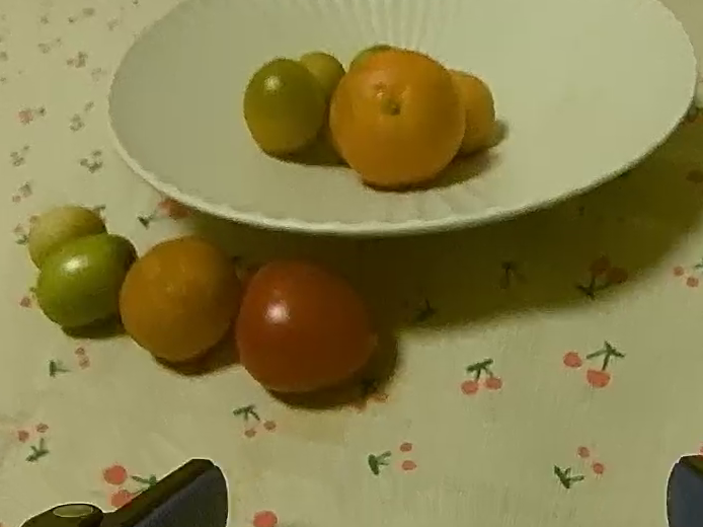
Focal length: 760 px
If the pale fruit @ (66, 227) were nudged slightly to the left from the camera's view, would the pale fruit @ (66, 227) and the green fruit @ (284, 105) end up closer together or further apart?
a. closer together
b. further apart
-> b
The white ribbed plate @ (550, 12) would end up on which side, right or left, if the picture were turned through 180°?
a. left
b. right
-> a
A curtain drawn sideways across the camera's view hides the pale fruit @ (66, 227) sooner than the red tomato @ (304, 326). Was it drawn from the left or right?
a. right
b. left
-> b
